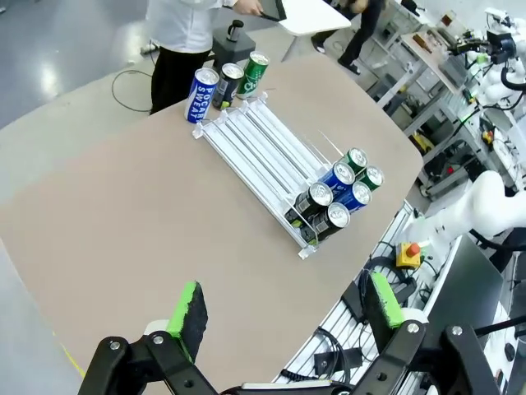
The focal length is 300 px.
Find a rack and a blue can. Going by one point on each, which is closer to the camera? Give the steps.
Rack: at (278, 166), depth ≈ 71.4 cm
Blue can: at (340, 177), depth ≈ 58.8 cm
Comparison: 58.8 < 71.4
Closer: blue can
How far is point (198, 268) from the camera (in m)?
0.55
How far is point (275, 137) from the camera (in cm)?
75.2
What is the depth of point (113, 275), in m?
0.48
